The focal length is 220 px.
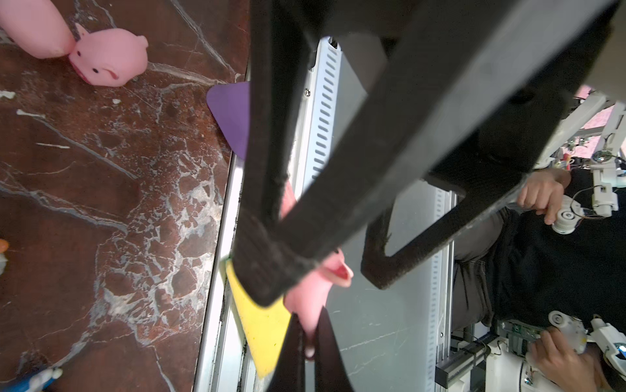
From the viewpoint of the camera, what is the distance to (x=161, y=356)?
191 millimetres

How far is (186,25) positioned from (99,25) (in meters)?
0.07

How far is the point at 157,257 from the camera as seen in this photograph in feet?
0.63

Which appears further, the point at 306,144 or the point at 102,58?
the point at 306,144

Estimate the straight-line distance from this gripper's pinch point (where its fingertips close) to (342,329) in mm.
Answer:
263

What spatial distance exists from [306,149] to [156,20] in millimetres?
184

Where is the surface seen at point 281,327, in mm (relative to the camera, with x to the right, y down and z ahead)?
(-32, 130, 231)

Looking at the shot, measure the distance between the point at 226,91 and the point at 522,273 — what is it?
0.96 m

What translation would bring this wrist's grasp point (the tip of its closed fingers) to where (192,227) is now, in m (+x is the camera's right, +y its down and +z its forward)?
(-0.112, -0.022, 0.114)

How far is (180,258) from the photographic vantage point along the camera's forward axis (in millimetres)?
201

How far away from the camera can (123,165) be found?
7.04 inches

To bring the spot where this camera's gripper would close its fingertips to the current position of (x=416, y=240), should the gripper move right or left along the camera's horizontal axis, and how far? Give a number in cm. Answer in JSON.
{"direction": "right", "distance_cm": 5.1}

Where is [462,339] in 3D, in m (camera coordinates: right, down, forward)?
(0.440, 0.394, 0.641)

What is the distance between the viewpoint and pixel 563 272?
0.64m

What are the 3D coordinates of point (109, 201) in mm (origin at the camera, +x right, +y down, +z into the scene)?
(-160, 5, 173)

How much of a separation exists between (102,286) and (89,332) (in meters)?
0.03

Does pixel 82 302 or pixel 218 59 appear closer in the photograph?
pixel 82 302

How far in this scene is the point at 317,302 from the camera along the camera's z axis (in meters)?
0.08

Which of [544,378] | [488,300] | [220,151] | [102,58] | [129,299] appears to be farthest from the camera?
[488,300]

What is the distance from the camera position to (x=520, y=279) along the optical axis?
70.3 cm

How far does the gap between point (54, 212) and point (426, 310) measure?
22.61 inches

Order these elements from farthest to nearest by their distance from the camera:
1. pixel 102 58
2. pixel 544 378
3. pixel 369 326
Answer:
1. pixel 544 378
2. pixel 369 326
3. pixel 102 58

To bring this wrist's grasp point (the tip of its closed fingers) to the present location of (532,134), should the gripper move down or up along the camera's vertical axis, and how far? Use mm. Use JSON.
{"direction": "up", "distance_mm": 70}

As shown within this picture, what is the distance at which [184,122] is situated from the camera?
206 millimetres

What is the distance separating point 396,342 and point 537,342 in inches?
19.98

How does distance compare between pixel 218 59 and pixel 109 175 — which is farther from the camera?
pixel 218 59

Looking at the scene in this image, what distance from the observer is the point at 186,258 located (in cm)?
20.4
